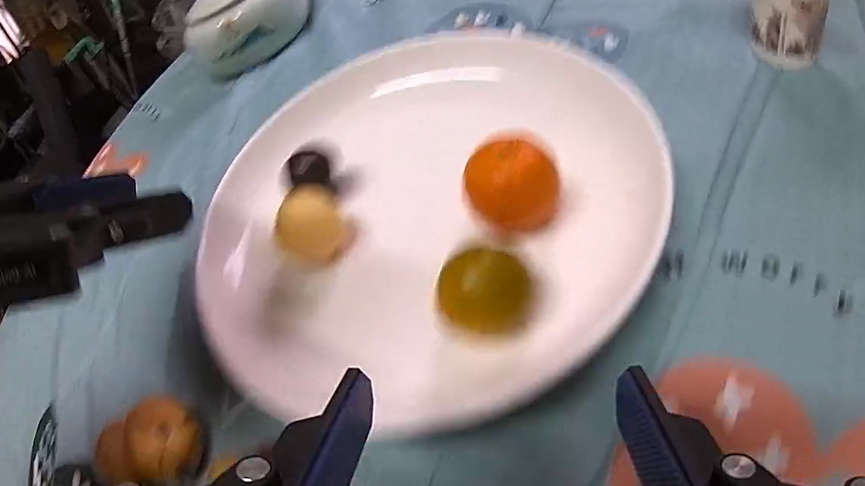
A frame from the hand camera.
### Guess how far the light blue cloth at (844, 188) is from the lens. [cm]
~20.6 cm

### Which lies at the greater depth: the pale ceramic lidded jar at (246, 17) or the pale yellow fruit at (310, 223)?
the pale ceramic lidded jar

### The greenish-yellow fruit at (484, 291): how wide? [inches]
~1.6 in

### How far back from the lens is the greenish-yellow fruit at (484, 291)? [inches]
~7.1 in

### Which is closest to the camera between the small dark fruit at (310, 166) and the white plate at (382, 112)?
the small dark fruit

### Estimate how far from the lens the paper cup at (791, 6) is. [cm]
~22.9 cm

